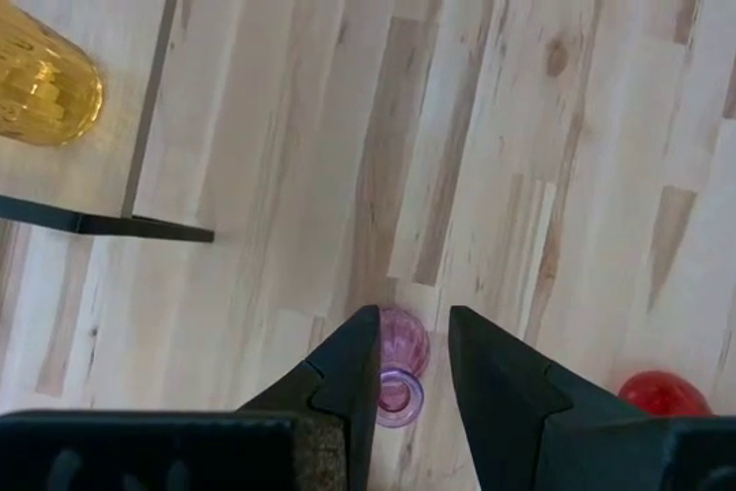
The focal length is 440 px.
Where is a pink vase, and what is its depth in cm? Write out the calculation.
Location: (402, 333)
Opposite edges: (402, 426), (405, 312)
Span in the image = sqrt((405 - 402)^2 + (426 - 312)^2) = 114 px
True span ≈ 10.3 cm
Depth = focal length * true span / span in the image = 440 * 10.3 / 114 = 39.8 cm
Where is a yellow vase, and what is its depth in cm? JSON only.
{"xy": [21, 82], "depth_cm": 19.7}
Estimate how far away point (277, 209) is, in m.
0.397
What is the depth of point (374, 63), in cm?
39.5
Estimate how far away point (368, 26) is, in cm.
39.5
